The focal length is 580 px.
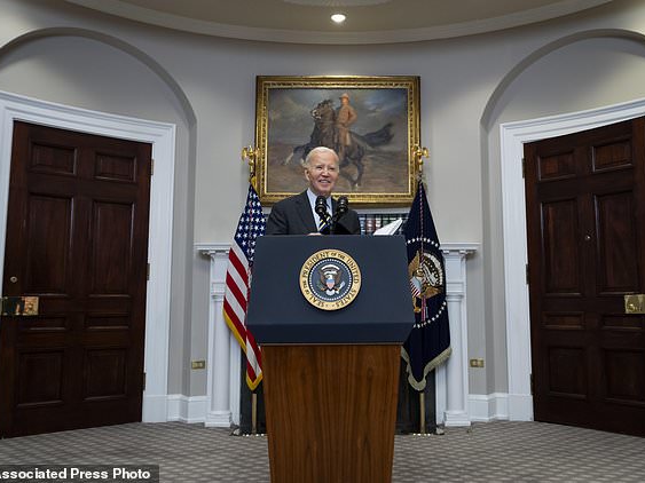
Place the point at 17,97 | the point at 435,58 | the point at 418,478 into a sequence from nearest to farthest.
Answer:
the point at 418,478 → the point at 17,97 → the point at 435,58

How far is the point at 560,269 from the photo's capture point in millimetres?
5295

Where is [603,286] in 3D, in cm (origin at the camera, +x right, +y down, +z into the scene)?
(243, 39, 498)

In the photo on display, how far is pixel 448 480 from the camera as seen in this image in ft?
11.1

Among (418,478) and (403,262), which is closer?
(403,262)

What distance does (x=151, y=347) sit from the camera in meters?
5.47

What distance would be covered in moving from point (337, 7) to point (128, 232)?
283 cm

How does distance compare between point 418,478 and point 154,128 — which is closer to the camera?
point 418,478

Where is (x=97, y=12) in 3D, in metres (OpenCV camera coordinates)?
(-2.03, -2.08, 5.31)

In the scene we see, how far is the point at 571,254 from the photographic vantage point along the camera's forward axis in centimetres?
524

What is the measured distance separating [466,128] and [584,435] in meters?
2.95

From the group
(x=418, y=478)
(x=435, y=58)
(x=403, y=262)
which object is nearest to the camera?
(x=403, y=262)

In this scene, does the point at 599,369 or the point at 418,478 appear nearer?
the point at 418,478

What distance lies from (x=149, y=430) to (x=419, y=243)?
9.28 ft

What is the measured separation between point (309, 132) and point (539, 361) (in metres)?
3.08

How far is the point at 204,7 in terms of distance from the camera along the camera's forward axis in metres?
5.30

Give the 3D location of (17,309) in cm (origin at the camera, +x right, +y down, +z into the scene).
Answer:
(-249, 56, 482)

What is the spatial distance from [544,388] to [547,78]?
295cm

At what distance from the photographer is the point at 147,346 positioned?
215 inches

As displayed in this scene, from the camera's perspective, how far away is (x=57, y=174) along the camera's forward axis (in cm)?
513

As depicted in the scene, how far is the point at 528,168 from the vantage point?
18.2ft

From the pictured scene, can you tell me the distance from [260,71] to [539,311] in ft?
11.8

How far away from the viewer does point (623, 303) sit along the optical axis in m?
4.80
